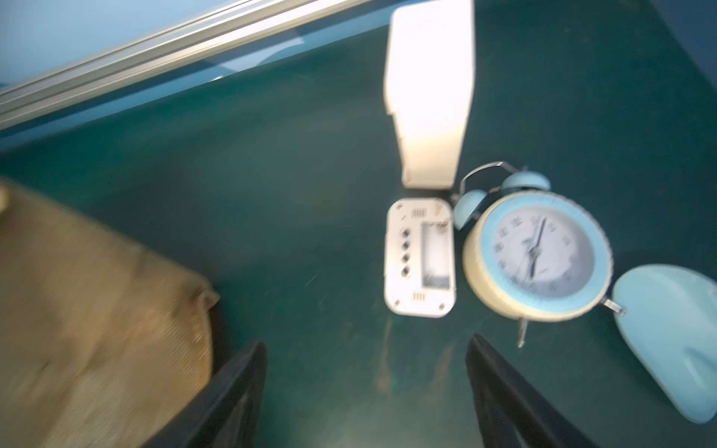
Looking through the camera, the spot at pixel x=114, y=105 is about 15.6 inches away.
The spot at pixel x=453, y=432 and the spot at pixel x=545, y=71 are 13.2 inches apart.
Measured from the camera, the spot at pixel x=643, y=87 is 9.6 inches away.
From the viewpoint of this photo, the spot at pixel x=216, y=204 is 12.1 inches away.
